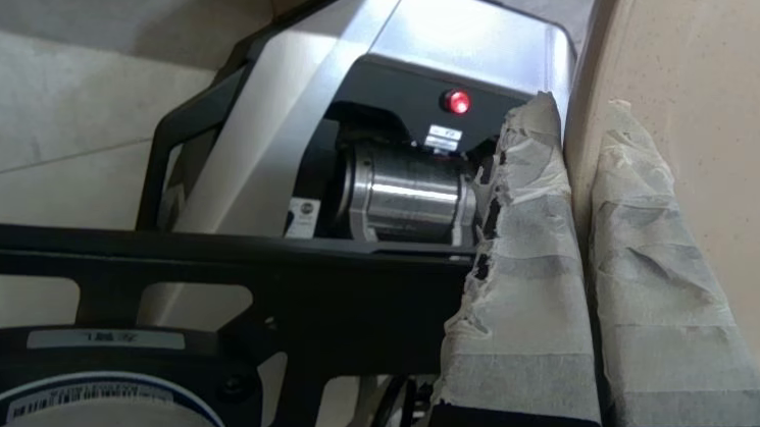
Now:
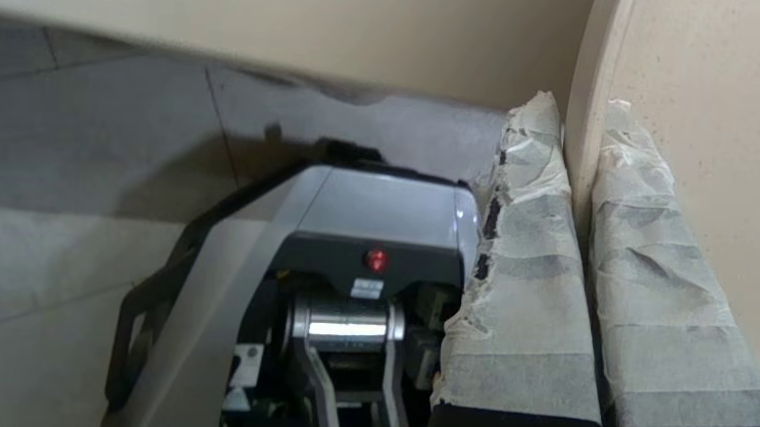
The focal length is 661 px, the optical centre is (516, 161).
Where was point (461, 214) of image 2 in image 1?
[555, 57]
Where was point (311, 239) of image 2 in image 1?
[384, 67]
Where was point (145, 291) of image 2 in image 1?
[187, 113]
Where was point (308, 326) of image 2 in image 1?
[370, 187]
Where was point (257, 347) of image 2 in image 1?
[313, 202]
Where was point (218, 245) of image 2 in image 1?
[276, 61]
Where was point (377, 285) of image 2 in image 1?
[455, 135]
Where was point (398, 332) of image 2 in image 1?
[469, 207]
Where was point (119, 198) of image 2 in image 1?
[139, 32]
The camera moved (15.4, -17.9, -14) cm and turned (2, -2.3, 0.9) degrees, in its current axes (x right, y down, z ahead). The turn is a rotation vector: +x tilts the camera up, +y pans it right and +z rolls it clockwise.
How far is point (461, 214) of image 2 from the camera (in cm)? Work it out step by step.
In image 1: (555, 57)
Lens distortion: small
Corrected for the turn = (555, 57) rotated by (-2, 2.3, -0.9) degrees = (580, 79)
Parallax in y = 79 - 214 = -135 px
Pixels from centre = 79 - 161 = -82 px
Depth = (focal length × move down - pixels from centre × move ahead) / parallax = (661 × (-17.9) - (-82) × (-14)) / (-135) = (-11831.9 - 1148) / (-135) = -12979.9 / (-135) = 96.1 cm
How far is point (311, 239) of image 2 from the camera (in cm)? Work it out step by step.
In image 1: (384, 67)
Lens distortion: small
Corrected for the turn = (384, 67) rotated by (-2, 2.3, -0.9) degrees = (411, 93)
Parallax in y = 93 - 239 = -146 px
Pixels from centre = 93 - 161 = -68 px
Depth = (focal length × move down - pixels from centre × move ahead) / parallax = (661 × (-17.9) - (-68) × (-14)) / (-146) = (-11831.9 - 952) / (-146) = -12783.9 / (-146) = 87.6 cm
